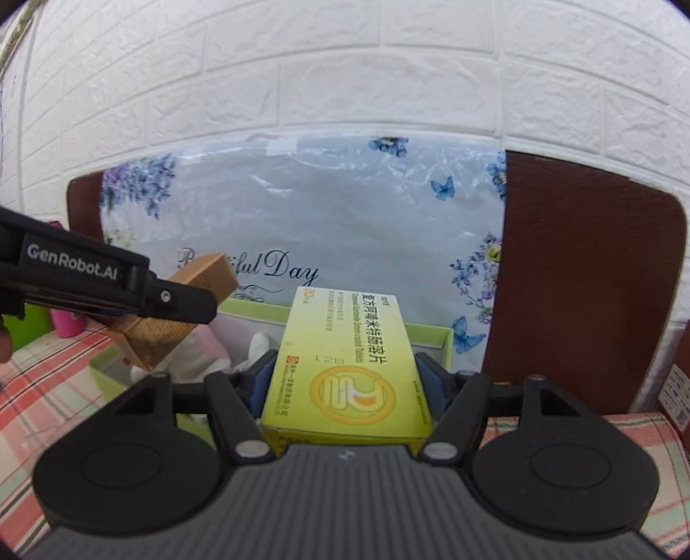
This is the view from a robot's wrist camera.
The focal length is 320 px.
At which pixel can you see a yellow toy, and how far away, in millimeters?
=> Not in the image.
Where in the image do you see the yellow-green medicine box, and how far from the camera (in millimeters)?
=> (x=347, y=366), 121 mm
Determine whether the spot at pixel (x=280, y=502) is positioned farther from the camera than the spot at pixel (x=593, y=365).
=> No.
quick q: the green box near (x=431, y=334) under 130 mm from the cam?
=> No.
